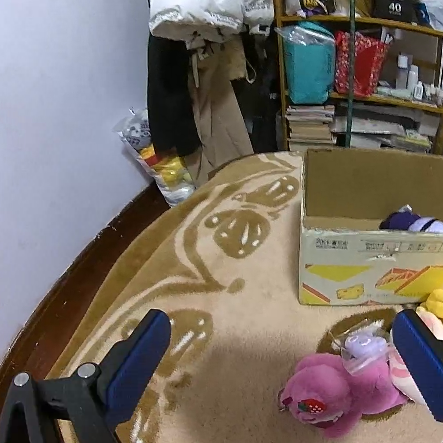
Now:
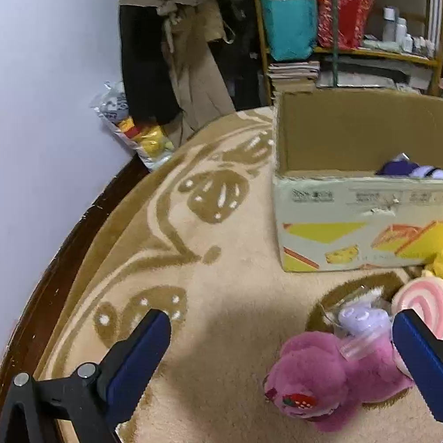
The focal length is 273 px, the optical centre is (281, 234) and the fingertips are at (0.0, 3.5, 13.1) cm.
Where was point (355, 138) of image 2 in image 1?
[366, 191]
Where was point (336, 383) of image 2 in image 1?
[342, 393]
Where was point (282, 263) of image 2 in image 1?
[299, 297]
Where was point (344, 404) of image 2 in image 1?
[347, 413]
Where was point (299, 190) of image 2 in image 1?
[321, 238]
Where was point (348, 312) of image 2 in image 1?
[353, 338]
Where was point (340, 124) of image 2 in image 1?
[353, 179]
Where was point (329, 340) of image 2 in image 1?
[336, 360]
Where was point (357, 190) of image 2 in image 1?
[366, 240]
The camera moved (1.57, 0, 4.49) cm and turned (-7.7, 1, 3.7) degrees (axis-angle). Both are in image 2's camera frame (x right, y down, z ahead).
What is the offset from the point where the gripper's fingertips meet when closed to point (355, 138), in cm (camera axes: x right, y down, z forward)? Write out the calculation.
In image 1: (366, 191)
Lens distortion: small
Without the rotation = (366, 191) rotated by (7.7, -1, -3.7) degrees = (359, 147)
Disparity in y = 147 - 138 = 9 px, too small to triangulate
Depth by eye ≈ 29.0 cm
Right of the camera ≈ 8.4 cm
Down from the camera ≈ -11.0 cm
Offset = (right, down, depth) - fingertips = (8.4, -11.0, 29.0) - (0.0, 3.5, 13.1) = (8.4, -14.5, 15.9) cm
Between the fingers? no
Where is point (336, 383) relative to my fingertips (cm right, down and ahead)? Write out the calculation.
In image 1: (342, 393)
Lens distortion: too large to triangulate
Depth by eye ≈ 15.1 cm
Right of the camera ≈ 3.4 cm
Down from the camera ≈ 9.4 cm
Offset = (right, down, depth) - fingertips = (3.4, 9.4, 15.1) - (0.0, 3.5, 13.1) = (3.4, 5.9, 2.0) cm
Between the fingers? no
